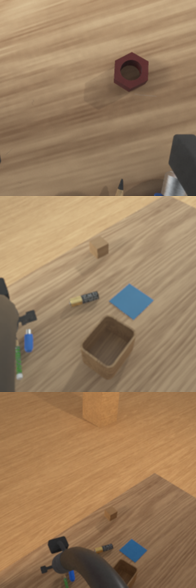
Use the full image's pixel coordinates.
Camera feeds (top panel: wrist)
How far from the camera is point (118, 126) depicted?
0.401 ft

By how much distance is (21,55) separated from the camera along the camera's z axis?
135 mm

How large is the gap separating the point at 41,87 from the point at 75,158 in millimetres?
51

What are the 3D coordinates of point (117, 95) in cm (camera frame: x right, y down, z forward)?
(1.2, -0.1, 12.5)

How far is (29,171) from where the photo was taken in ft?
0.399

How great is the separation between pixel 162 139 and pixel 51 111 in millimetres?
70

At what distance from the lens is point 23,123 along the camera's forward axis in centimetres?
12.7

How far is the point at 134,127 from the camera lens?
4.79 inches

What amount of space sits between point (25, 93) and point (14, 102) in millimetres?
10

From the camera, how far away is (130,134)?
4.77 inches

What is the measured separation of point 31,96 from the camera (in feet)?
0.424

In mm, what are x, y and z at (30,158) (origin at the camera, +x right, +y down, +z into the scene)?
(-43, 38, 123)

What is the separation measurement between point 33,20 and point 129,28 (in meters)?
0.067

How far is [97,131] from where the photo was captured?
12.3 centimetres

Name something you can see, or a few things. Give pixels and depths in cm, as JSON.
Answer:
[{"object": "nut", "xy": [132, 62], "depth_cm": 12.2}]
